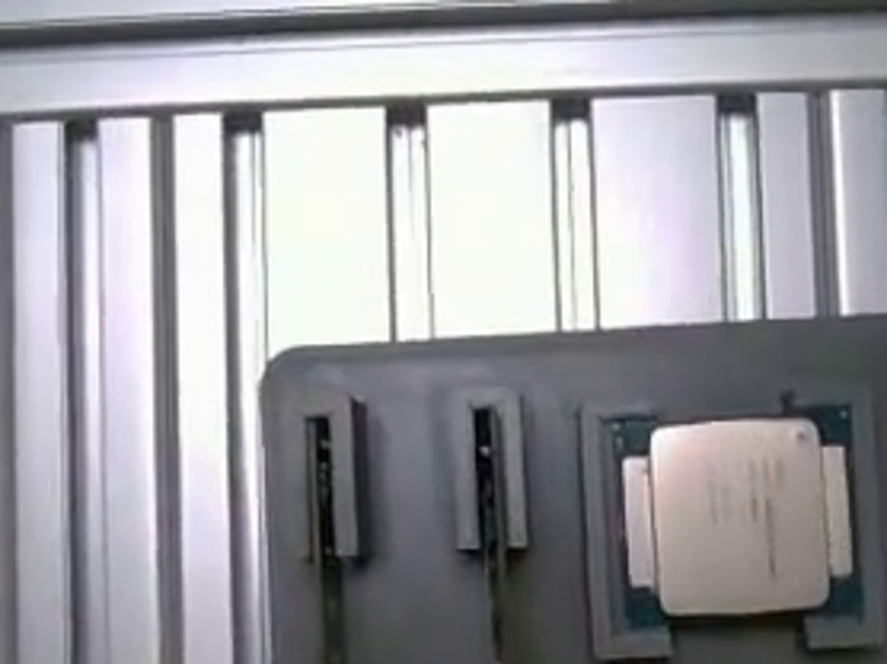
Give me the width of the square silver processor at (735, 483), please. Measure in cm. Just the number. 3.7
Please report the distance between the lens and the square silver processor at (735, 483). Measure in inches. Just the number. 10.8
